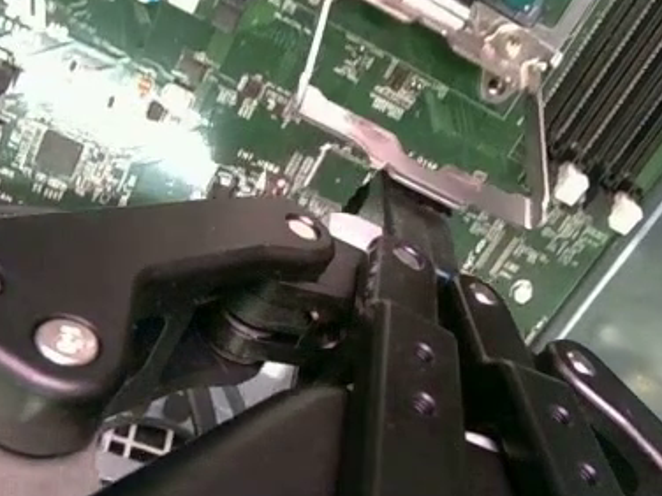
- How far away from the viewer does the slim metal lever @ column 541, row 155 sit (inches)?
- Around 7.7 inches
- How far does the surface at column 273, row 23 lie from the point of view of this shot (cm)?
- Around 18.6 centimetres
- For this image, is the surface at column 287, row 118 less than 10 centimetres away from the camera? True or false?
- False
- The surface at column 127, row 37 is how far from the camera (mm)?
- Around 185 millimetres
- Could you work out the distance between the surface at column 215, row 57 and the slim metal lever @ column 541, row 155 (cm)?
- Around 9.4 centimetres
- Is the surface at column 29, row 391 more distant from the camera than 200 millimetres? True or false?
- False
